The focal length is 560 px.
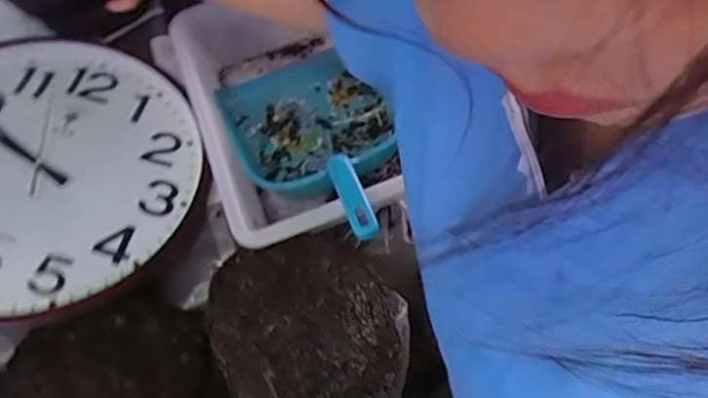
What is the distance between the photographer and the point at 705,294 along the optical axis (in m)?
0.187

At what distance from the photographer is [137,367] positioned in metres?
0.622

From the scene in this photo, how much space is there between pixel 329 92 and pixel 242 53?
15.6cm

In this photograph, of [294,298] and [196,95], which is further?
[196,95]

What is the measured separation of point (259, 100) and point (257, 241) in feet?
0.876

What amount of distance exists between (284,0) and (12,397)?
657 millimetres

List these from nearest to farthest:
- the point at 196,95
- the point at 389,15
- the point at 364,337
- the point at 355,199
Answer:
the point at 389,15 → the point at 355,199 → the point at 364,337 → the point at 196,95

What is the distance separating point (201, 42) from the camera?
80.6 centimetres

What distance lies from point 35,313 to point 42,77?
358 mm

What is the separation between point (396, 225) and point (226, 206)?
22.8 centimetres

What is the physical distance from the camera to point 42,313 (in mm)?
612

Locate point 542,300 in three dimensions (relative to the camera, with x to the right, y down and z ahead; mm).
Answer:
(84, 45, 250)

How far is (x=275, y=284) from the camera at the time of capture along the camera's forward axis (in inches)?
25.76

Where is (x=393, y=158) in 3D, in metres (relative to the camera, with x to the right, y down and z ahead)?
(0.054, -0.055, 0.761)

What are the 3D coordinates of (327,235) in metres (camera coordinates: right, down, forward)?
(-0.034, 0.047, 0.719)

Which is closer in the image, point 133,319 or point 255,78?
point 133,319

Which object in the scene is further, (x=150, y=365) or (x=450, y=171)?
(x=150, y=365)

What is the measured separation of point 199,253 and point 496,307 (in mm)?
511

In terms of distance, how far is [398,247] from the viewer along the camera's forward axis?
738mm

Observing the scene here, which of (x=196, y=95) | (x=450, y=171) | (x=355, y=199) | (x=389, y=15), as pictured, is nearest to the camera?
(x=450, y=171)

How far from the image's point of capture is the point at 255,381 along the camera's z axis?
0.595m

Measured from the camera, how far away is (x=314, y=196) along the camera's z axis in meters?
0.745

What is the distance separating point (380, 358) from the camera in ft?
2.130
